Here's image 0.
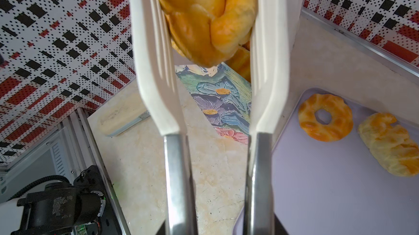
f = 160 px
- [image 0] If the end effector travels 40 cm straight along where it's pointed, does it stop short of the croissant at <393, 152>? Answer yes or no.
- no
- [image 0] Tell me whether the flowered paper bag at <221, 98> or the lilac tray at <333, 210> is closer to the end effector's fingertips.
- From the fingertips, the nearer of the flowered paper bag at <221, 98> and the lilac tray at <333, 210> is the flowered paper bag.
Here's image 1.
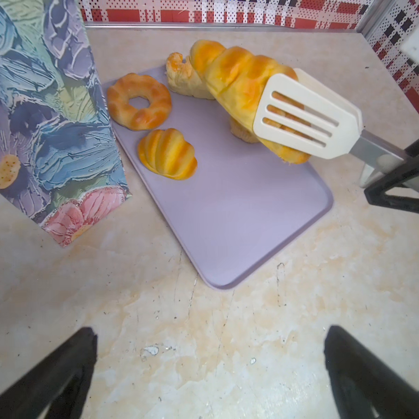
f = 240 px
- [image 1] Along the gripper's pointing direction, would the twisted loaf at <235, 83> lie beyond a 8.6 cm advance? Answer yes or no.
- yes
